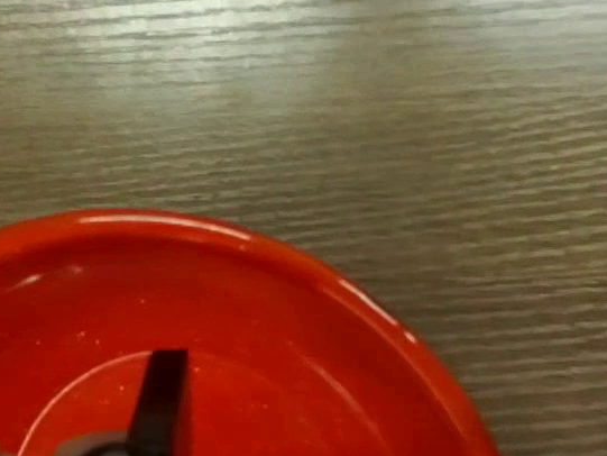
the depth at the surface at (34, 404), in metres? 0.210 metres
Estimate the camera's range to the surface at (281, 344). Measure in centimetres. 20.4 centimetres
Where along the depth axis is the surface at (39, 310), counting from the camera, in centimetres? 19.7 centimetres
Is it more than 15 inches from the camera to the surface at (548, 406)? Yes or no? No
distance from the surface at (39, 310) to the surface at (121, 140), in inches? 2.1 inches
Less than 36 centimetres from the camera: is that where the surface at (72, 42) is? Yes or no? Yes
